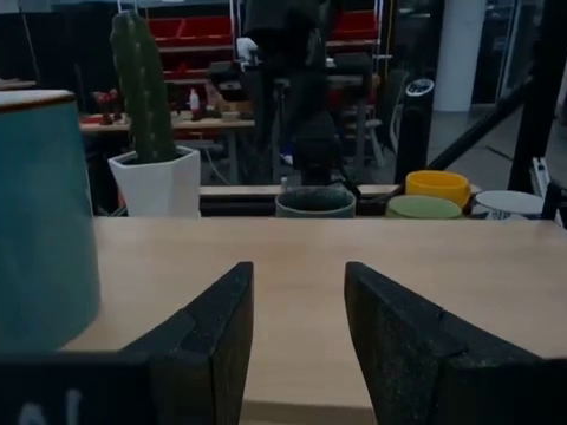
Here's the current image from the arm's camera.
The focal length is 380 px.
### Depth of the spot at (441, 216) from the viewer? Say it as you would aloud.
forty-three centimetres

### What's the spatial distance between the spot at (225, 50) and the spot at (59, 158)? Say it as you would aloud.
three hundred seventeen centimetres

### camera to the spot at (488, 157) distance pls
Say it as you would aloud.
three hundred sixty-one centimetres

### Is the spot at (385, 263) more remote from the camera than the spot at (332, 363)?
yes

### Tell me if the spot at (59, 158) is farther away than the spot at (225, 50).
no

